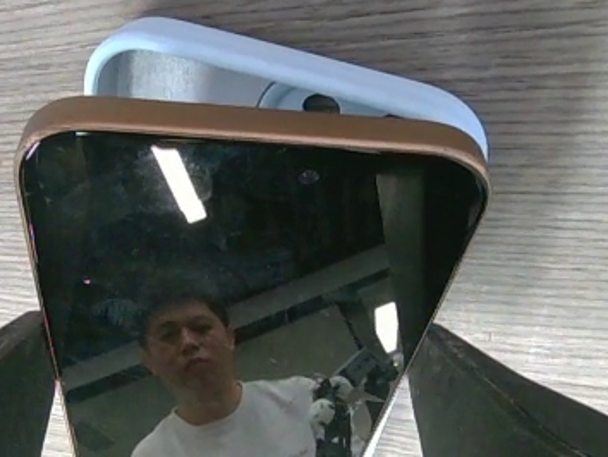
Prompt: Tell me how far the end effector's fingertips are from the phone located at <244, 267>. Answer in cm. A rough figure will do.
Response: 3 cm

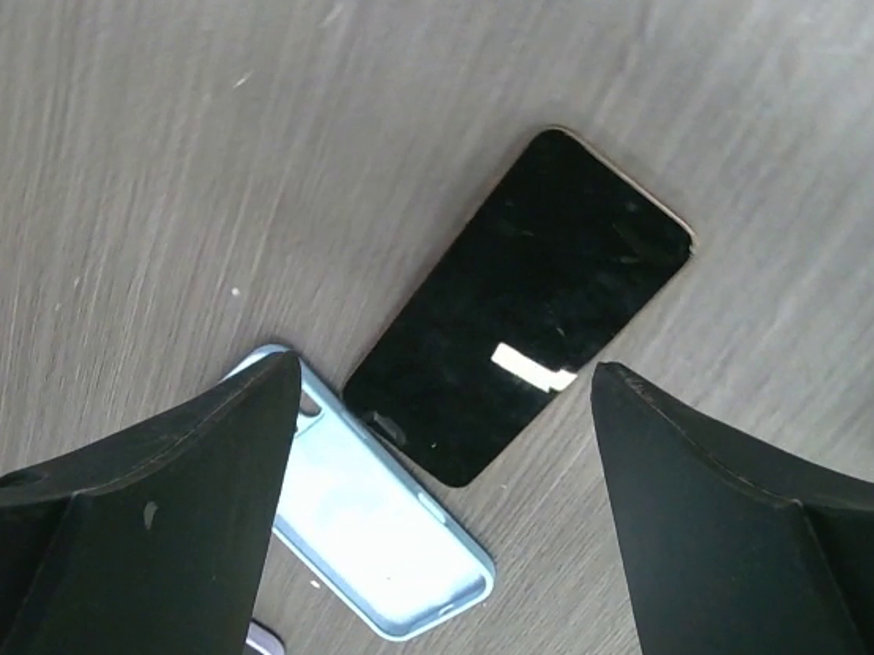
Prompt: Tell me how far the end effector's fingertips are from the phone located at <570, 247>.
Options: 6 cm | 11 cm
Response: 11 cm

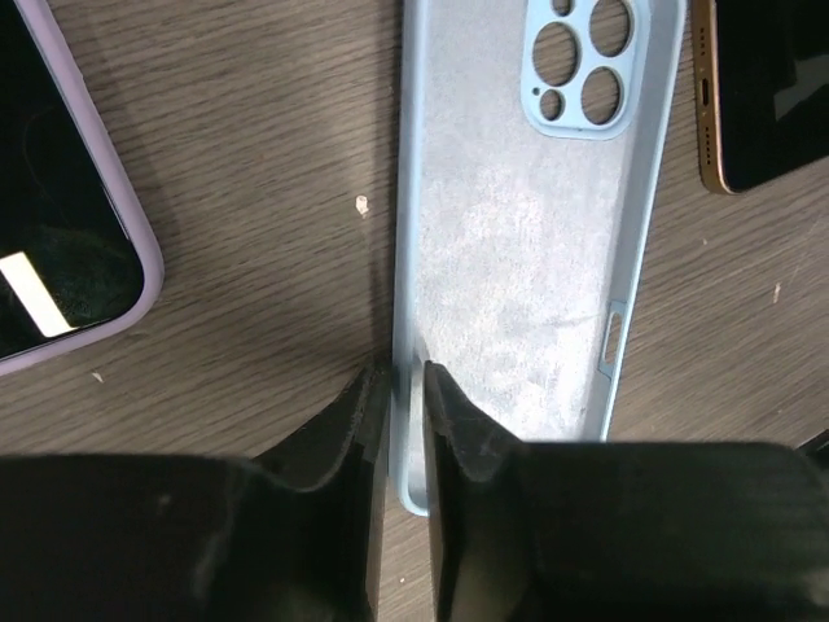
Prompt: Tell me how far the end effector's fingertips are from the purple-cased phone located at <68, 78>.
Options: 7 cm | 10 cm
Response: 10 cm

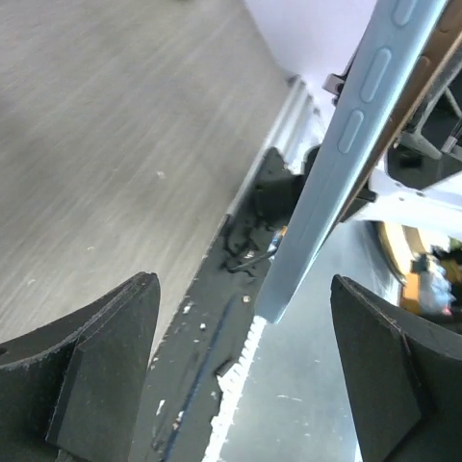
Prompt: Tell me how far the end effector's fingertips are from the blue case located at <401, 24>.
Options: 10 cm | 15 cm | 24 cm | 36 cm
Response: 10 cm

